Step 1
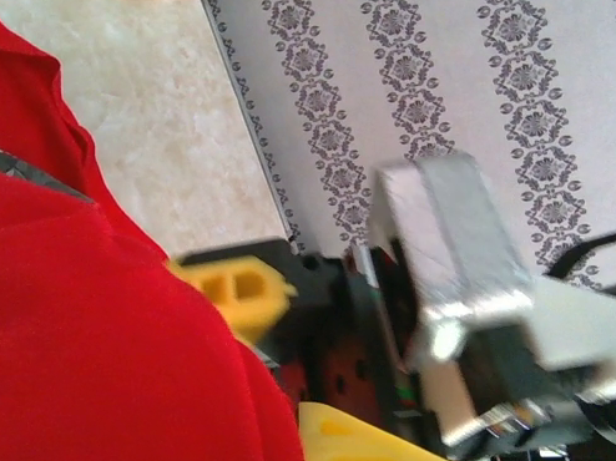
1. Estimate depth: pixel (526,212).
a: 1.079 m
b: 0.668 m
b
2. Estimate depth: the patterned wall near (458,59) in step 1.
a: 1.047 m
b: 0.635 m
b
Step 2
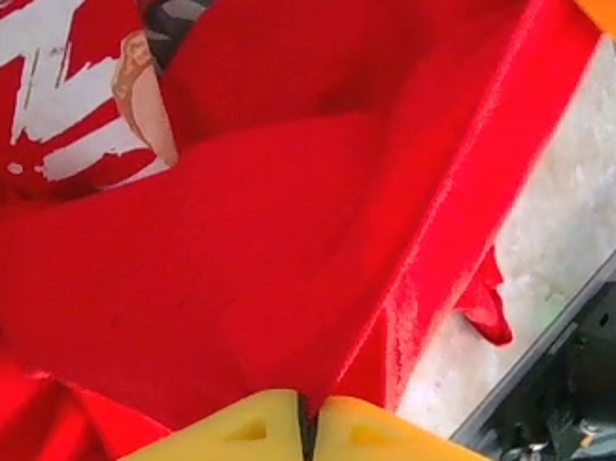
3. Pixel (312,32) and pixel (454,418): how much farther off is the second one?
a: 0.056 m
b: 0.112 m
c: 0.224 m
c
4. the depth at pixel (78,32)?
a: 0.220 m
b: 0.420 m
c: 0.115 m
a
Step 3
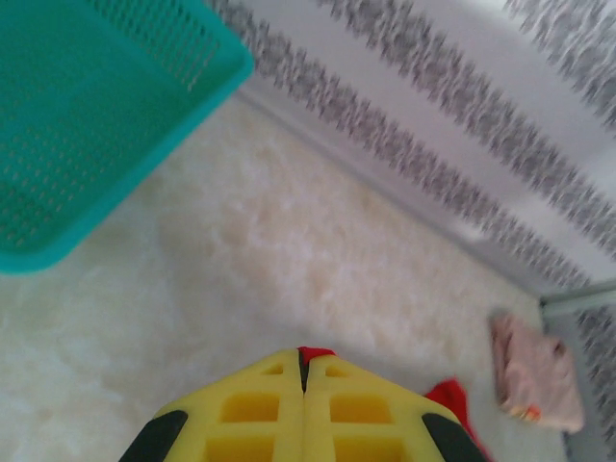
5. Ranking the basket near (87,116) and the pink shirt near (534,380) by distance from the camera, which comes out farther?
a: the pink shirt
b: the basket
a
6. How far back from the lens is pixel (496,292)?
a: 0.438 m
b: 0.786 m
b
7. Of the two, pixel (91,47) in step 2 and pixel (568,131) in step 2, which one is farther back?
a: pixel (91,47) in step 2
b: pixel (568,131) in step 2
b
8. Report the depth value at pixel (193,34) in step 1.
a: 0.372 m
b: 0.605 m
b
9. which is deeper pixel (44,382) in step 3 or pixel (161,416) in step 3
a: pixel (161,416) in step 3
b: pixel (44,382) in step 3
b
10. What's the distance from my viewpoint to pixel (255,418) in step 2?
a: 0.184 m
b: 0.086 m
b
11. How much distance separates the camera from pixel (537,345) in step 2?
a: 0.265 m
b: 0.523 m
b
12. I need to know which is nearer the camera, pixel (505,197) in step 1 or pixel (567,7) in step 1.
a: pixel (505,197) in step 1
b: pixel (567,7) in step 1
b
